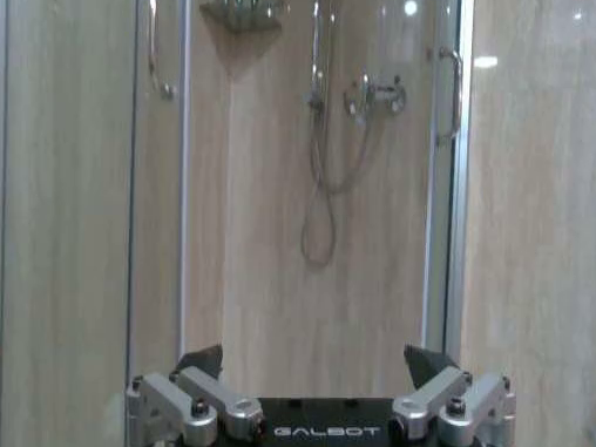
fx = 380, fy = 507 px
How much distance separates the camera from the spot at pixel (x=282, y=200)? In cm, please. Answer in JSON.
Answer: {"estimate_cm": 143.6}
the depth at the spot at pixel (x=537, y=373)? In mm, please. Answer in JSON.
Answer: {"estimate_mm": 1061}
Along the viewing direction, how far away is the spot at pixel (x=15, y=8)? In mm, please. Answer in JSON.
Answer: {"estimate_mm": 767}
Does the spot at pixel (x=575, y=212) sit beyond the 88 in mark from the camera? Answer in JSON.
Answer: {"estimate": false}
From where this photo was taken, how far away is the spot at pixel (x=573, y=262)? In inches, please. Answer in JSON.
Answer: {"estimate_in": 40.7}
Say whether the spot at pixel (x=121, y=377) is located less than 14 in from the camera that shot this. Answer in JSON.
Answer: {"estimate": false}
